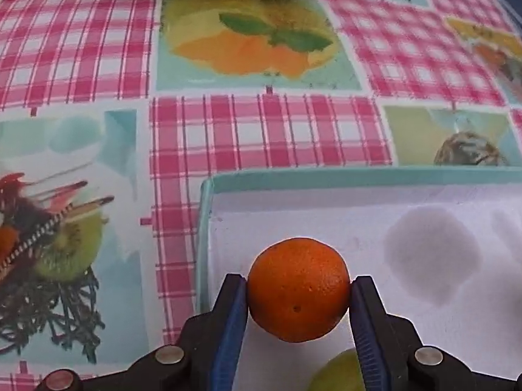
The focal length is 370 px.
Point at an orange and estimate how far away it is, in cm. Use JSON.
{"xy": [299, 284], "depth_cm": 11.2}
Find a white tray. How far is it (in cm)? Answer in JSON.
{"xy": [410, 229], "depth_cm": 17.9}
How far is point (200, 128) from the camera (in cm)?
17.2
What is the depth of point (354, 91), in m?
0.206
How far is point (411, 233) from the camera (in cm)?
17.8
